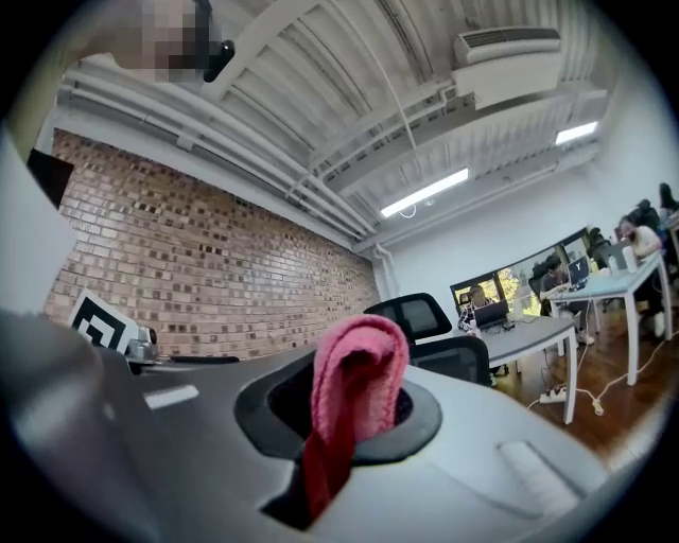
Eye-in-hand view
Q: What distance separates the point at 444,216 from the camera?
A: Approximately 2.34 meters
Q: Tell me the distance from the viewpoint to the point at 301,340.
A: Approximately 1.33 meters
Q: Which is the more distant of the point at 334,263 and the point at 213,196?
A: The point at 334,263
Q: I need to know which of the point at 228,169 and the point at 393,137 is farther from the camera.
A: The point at 393,137
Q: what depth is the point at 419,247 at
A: Approximately 2.89 meters
